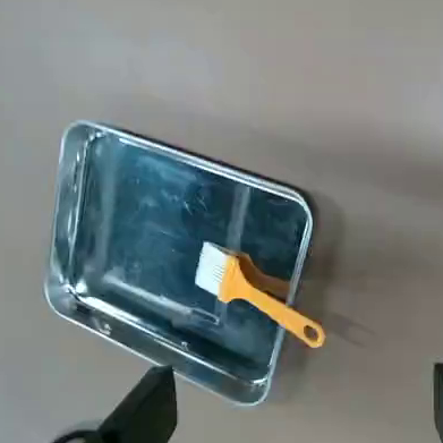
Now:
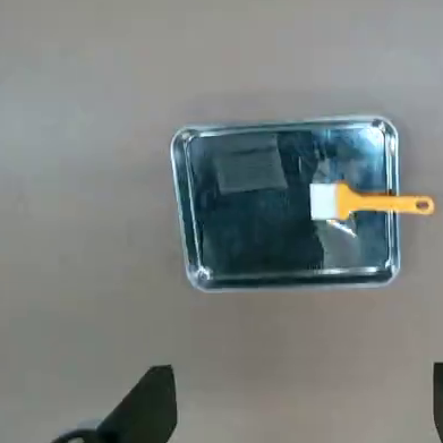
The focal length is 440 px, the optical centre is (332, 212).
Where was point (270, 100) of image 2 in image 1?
[193, 124]
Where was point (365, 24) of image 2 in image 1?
[330, 68]
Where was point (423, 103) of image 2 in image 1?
[371, 199]
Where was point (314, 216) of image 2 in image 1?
[197, 283]
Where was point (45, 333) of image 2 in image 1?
out of view
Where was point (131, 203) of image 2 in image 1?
[29, 182]
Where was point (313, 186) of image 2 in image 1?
[207, 246]
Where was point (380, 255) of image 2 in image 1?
[257, 364]
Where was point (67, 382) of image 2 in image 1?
out of view
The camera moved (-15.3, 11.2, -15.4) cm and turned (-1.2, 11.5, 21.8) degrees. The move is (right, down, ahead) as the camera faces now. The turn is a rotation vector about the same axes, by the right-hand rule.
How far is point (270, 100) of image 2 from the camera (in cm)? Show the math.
In image 1: (193, 124)
Lens distortion: small
Without the rotation = (193, 124) rotated by (1.2, -11.5, -21.8) degrees = (61, 187)
Disparity in x = 61 − 270 = -209 px
Pixels from centre = 61 − 332 = -271 px
Depth = (focal length × move right − pixels from centre × move ahead) / disparity = (440 × (-15.3) − (-271) × (-15.4)) / (-209) = (-6732 − 4173.4) / (-209) = -10905.4 / (-209) = 52.2 cm
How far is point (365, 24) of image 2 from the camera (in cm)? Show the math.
In image 1: (330, 68)
Lens distortion: small
Without the rotation = (330, 68) rotated by (1.2, -11.5, -21.8) degrees = (184, 81)
Disparity in x = 184 − 365 = -181 px
Pixels from centre = 184 − 332 = -148 px
Depth = (focal length × move right − pixels from centre × move ahead) / disparity = (440 × (-15.3) − (-148) × (-15.4)) / (-181) = (-6732 − 2279.2) / (-181) = -9011.2 / (-181) = 49.8 cm
